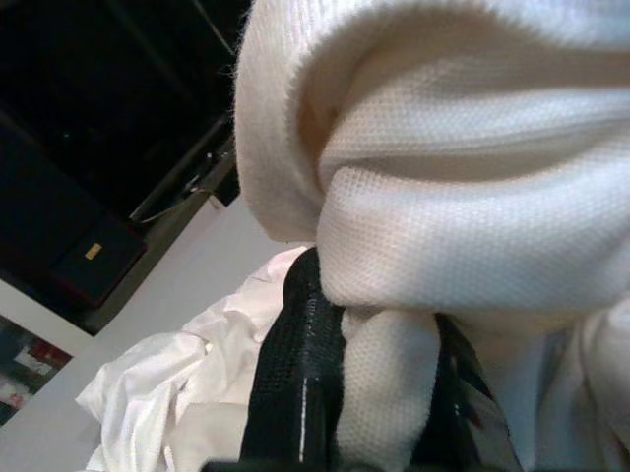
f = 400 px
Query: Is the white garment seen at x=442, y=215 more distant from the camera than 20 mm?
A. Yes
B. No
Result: A. Yes
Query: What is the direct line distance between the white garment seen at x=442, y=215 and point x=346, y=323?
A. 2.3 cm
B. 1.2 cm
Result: A. 2.3 cm
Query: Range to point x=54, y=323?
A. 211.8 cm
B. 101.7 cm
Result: B. 101.7 cm
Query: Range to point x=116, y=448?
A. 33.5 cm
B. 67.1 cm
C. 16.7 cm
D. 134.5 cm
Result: A. 33.5 cm
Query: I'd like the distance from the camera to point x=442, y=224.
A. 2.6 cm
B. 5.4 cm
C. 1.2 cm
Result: B. 5.4 cm
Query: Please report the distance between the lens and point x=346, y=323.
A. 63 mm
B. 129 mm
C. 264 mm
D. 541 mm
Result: A. 63 mm
